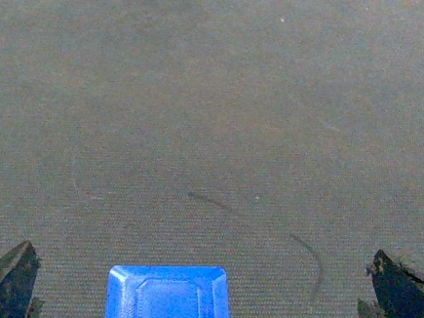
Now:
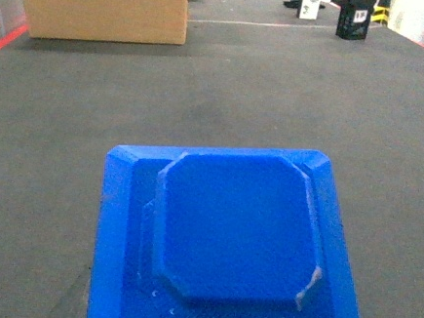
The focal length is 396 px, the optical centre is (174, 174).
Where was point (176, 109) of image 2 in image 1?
out of view
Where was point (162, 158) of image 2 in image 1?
moved
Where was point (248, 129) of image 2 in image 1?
[235, 22]
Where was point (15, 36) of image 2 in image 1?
out of view
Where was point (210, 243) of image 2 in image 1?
moved
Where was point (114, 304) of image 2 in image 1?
moved
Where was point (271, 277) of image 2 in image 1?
on the gripper
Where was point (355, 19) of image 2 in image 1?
out of view
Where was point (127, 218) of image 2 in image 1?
moved
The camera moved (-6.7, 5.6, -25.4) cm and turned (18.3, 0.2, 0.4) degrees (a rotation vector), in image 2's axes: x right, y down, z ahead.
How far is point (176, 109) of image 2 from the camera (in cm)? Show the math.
Match in image 1: out of view, so can't triangulate
Depth by eye: about 74.9 cm
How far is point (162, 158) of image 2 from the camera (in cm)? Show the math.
Match in image 1: it moved, so can't triangulate
Depth by eye: about 7.1 cm
